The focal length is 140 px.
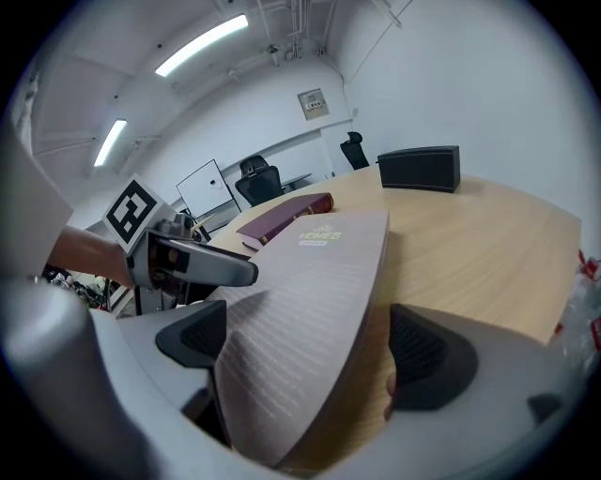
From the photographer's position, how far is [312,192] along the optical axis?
2.119ft

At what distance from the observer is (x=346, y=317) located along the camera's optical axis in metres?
0.083

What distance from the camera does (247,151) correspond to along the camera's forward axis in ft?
7.650

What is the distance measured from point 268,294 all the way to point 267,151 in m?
2.942

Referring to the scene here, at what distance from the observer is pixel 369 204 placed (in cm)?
31.3

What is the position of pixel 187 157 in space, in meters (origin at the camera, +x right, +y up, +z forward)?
(-2.532, 1.695, 2.249)

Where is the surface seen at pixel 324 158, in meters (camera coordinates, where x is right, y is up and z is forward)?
(0.344, 1.521, 2.521)

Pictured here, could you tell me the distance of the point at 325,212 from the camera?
0.350 meters

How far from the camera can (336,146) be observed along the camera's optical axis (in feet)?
7.790

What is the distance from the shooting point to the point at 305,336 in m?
0.080

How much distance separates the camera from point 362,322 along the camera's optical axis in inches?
3.09

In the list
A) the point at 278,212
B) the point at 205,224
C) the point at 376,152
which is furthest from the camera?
the point at 205,224

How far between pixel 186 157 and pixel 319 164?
9.347 feet

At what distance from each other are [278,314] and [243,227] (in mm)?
293

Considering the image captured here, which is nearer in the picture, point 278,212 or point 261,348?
point 261,348

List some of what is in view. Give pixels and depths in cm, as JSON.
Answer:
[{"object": "black box", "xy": [419, 168], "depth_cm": 26.4}, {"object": "thinner tan book", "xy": [310, 290], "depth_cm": 11.4}]

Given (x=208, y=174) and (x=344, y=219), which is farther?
(x=208, y=174)

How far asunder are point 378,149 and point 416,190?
7.318 ft
